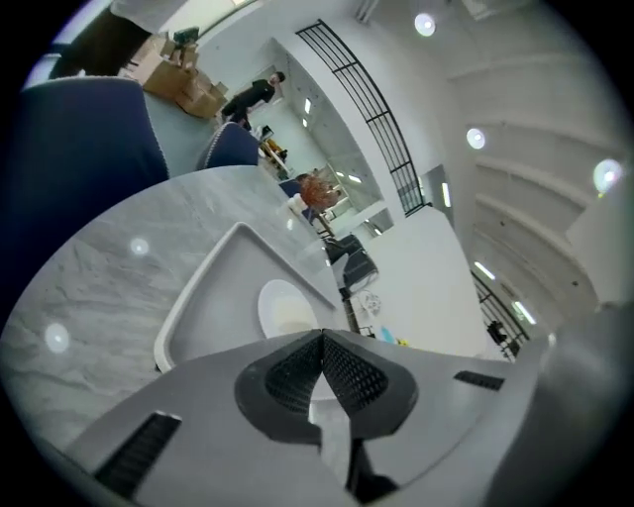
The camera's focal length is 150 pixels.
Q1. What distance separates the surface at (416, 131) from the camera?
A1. 280 cm.

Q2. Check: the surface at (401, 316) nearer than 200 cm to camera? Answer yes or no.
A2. No.

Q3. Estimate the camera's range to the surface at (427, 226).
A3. 333 cm.

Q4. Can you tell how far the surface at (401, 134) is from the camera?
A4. 288 cm.

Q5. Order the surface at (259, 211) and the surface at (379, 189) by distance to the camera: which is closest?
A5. The surface at (259, 211).

